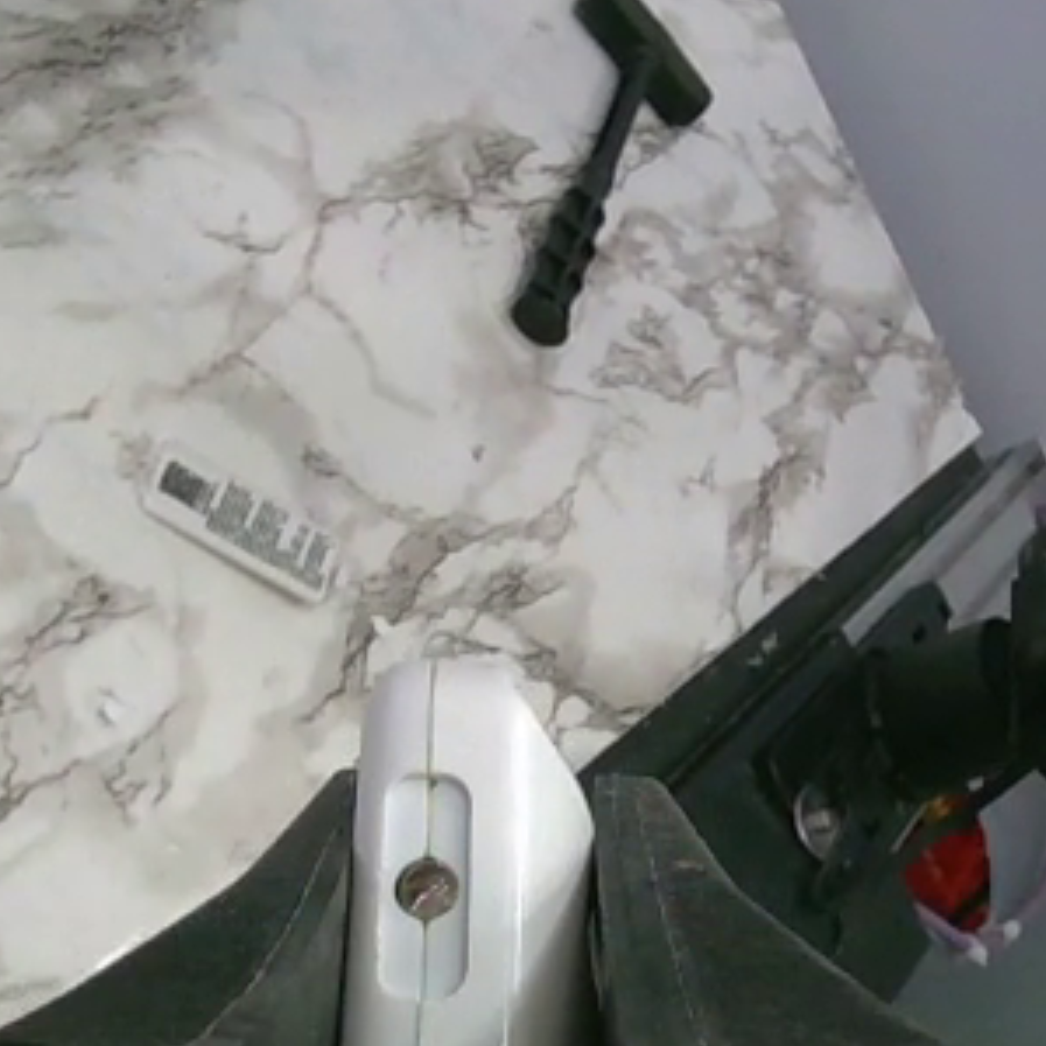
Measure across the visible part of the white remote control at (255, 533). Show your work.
True size ≈ 5.6 cm
Opposite edges: (152, 474), (332, 577)
Apparent size = √((332 - 152)² + (577 - 474)²) = 207 px
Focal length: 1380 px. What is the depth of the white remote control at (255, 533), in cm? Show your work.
Distance from the camera = focal length · true size / apparent size = 1380 · 5.6 / 207 = 37.3 cm
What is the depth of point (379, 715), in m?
0.117
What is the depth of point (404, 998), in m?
0.105
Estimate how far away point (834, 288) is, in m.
0.696
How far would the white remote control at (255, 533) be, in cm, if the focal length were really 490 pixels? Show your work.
Distance from the camera = focal length · true size / apparent size = 490 · 5.6 / 207 = 13.3 cm
